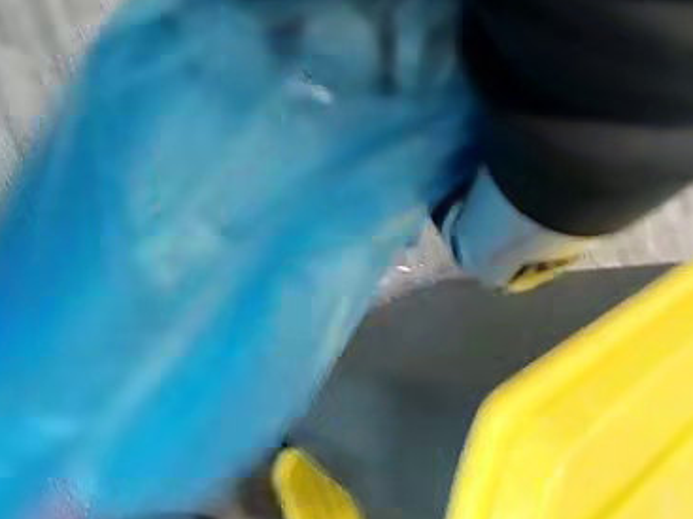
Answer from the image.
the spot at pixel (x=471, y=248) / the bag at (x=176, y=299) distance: 2.1 inches
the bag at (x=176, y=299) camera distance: 4.1 inches
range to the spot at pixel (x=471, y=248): 4.1 inches
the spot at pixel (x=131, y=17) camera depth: 3.4 inches
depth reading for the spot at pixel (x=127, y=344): 4.3 inches
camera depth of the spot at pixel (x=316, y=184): 3.9 inches
